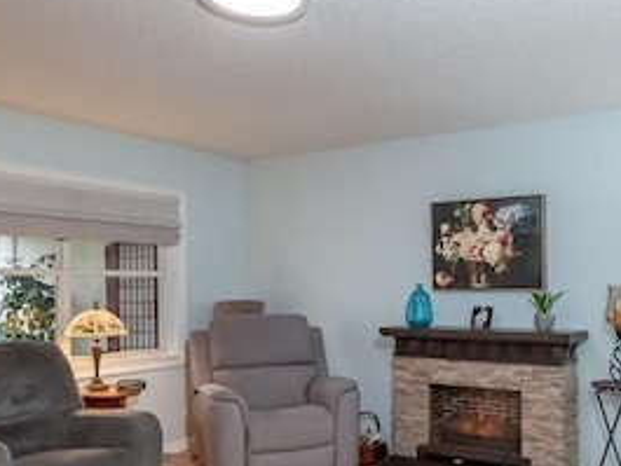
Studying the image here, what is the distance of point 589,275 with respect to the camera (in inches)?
153

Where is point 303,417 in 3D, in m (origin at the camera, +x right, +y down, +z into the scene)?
(-0.03, 1.12, 4.01)

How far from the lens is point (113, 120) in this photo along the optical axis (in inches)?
172

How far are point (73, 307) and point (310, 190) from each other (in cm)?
187

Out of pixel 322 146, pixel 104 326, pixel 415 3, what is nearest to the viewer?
pixel 415 3

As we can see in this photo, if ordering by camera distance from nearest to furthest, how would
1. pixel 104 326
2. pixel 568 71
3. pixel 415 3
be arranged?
pixel 415 3, pixel 568 71, pixel 104 326

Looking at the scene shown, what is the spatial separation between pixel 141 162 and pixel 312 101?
5.29 feet

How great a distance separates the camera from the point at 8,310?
4.26 metres

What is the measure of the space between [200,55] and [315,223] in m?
2.28

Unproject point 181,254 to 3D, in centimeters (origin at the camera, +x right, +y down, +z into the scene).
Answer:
(-93, 17, 511)

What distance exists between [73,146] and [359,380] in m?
2.49

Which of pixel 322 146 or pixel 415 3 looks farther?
pixel 322 146

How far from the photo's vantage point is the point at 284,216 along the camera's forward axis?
537 centimetres

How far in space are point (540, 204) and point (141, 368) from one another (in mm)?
2908

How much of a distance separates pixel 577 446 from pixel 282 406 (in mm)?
1868

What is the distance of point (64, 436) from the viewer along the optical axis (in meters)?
3.49

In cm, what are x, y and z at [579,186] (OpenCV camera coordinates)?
(165, -28, 396)

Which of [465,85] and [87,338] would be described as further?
[87,338]

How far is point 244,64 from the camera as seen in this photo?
3.18m

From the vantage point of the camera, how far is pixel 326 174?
514 cm

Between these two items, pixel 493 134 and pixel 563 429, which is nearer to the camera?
pixel 563 429

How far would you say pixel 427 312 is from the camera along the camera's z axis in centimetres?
436

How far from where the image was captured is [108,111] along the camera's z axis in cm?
412
